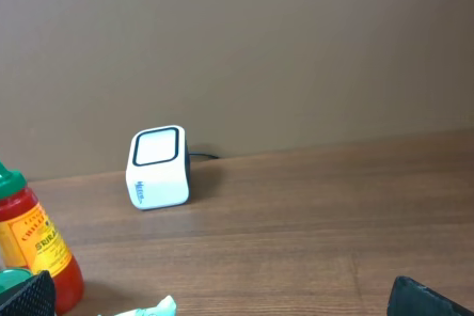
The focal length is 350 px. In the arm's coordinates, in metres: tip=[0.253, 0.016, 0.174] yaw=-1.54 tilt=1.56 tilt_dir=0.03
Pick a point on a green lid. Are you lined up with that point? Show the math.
Green lid: at (3, 182)
Going straight down, the gripper lands: below the image
Gap right in the image ≈ -0.202 m
Gap up in the image ≈ 0.196 m
Image right, in the arm's axes = (cos(yaw), sin(yaw)) = (cos(-1.54), sin(-1.54)) = (0.031, -1.000)
Image up, in the arm's axes = (-sin(yaw), cos(yaw)) = (1.000, 0.031)
Move = gap right × image right + gap up × image up = -0.202 × (0.031, -1.000) + 0.196 × (1.000, 0.031) = (0.190, 0.208) m
New position = tip + move = (0.253, 0.016) + (0.190, 0.208) = (0.443, 0.224) m
Length of the move = √(0.190² + 0.208²) = 0.282 m
Lined up (within 0.02 m)? 0.282 ≥ 0.02, so no
